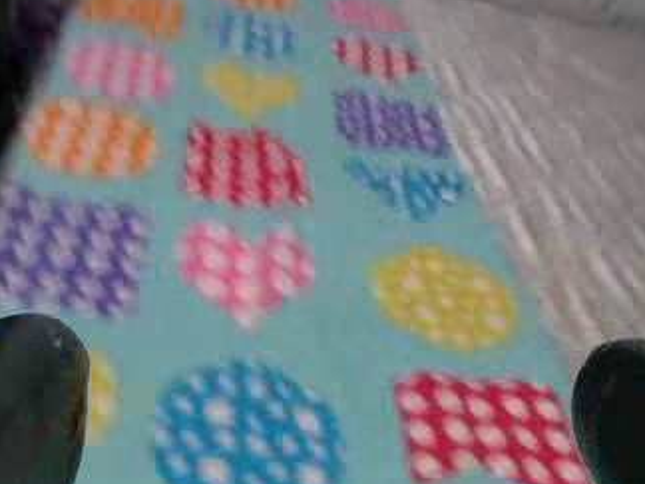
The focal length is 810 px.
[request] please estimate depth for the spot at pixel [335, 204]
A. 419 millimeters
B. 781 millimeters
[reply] B
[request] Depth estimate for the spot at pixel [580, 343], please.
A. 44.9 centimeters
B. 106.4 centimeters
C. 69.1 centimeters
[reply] C
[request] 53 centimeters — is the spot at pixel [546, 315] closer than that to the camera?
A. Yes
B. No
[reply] B
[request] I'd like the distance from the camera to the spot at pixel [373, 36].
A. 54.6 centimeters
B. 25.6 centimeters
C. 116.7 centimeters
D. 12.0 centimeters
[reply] C
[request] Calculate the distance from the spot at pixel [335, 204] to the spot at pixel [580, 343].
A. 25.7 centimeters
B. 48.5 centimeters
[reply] A
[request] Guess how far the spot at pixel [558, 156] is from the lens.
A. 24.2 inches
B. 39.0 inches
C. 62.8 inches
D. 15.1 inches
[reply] B
